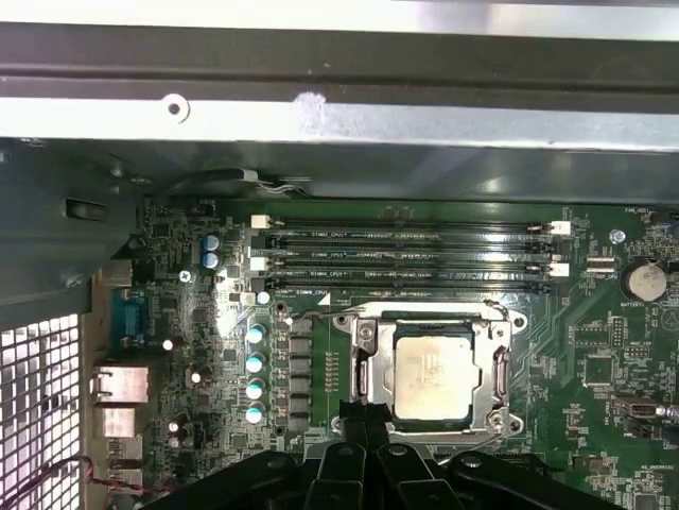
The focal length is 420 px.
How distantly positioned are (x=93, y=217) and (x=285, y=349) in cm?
11.5

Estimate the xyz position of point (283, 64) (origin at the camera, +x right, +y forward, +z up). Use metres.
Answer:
(-0.009, 0.071, 0.033)

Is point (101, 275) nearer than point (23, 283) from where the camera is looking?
No

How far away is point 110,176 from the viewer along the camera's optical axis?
153mm

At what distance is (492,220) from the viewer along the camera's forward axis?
22.3cm

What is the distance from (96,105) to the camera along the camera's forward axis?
71 millimetres

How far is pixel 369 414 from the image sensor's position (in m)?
0.15

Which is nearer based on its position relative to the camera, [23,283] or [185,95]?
[185,95]

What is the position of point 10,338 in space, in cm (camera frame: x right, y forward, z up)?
(-11.6, 14.6, -2.8)

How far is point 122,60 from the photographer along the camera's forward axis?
0.07m

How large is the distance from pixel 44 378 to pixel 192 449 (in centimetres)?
9.0

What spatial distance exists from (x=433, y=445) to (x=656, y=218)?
173 mm

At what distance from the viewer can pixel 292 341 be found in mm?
218

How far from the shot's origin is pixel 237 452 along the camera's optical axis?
0.23 m

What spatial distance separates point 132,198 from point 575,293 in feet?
0.74

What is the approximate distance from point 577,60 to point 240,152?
0.10m

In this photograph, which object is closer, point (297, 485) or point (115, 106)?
point (115, 106)

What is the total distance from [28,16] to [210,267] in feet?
0.50

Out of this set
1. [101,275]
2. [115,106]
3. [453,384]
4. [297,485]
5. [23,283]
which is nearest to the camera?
[115,106]

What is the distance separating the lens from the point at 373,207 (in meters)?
0.22

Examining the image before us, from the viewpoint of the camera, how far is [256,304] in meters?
0.22

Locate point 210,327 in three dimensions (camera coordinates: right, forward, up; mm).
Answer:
(-69, 224, -36)

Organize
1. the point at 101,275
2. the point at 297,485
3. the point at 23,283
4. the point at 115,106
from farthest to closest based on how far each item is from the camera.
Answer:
1. the point at 101,275
2. the point at 23,283
3. the point at 297,485
4. the point at 115,106
